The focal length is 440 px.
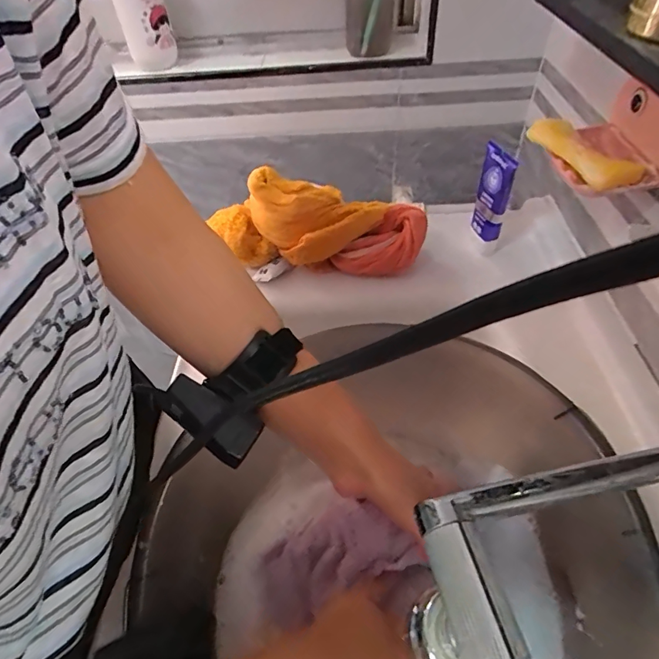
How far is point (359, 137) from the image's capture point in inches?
31.47

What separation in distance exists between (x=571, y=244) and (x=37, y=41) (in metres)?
0.632

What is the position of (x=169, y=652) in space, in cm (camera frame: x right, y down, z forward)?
(-9.3, 18.7, 25.6)

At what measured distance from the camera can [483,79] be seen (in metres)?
0.755

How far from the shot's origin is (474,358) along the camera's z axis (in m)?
0.391

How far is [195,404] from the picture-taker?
297mm

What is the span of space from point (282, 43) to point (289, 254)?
0.434 meters

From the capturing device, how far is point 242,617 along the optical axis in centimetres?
38.3

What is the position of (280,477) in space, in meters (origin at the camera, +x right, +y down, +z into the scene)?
(-0.051, 0.155, 0.462)

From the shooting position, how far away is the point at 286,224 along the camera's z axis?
528mm

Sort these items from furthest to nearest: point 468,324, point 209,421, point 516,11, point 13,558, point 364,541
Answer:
point 516,11, point 364,541, point 209,421, point 13,558, point 468,324

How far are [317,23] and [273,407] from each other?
68.9cm

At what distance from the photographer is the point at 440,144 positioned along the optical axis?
2.781 ft

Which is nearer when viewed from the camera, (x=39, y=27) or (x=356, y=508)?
(x=39, y=27)

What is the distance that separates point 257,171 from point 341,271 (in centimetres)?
17.0

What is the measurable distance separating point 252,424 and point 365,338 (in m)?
0.175

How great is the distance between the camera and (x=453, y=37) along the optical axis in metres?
0.713

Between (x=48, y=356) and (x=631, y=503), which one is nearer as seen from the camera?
(x=48, y=356)

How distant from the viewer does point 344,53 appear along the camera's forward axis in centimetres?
72.1

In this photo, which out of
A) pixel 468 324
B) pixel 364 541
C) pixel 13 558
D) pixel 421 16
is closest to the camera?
pixel 468 324

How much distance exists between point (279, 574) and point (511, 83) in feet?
2.745

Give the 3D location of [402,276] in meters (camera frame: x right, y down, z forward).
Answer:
(0.100, -0.073, 0.606)

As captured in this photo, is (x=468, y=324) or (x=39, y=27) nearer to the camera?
(x=468, y=324)
